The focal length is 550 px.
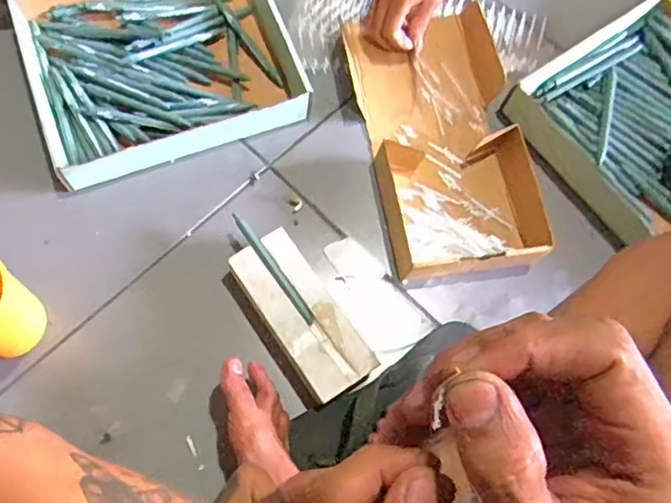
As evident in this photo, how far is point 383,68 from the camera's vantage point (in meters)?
0.700

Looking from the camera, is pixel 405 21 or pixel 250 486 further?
pixel 405 21

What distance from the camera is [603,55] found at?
72.3 cm

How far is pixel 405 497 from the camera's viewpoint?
188mm

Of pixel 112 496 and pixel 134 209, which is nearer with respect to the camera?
pixel 112 496

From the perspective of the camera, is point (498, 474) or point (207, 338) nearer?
point (498, 474)

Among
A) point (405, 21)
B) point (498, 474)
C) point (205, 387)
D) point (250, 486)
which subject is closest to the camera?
point (498, 474)

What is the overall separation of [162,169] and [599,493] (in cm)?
58.0

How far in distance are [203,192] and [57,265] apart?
18.6cm

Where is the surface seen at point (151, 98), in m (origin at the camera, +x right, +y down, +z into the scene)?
(-0.219, -0.181, 0.640)

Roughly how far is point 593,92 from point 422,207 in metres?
0.259

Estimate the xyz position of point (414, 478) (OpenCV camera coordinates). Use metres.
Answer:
(0.026, 0.078, 0.190)

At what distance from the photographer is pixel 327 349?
1.814 ft

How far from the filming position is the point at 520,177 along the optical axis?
2.170 feet

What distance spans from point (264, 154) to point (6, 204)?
0.307 metres

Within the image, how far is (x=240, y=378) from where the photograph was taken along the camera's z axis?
1.644 ft

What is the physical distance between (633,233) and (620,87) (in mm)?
187

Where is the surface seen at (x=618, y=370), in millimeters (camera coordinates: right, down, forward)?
(85, 36, 177)

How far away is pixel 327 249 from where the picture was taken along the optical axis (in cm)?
62.8

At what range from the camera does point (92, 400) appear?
1.805 ft

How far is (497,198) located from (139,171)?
16.79 inches

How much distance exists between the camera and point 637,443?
0.581ft

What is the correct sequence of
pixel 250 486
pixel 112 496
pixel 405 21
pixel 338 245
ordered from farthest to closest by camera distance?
pixel 405 21 → pixel 338 245 → pixel 112 496 → pixel 250 486
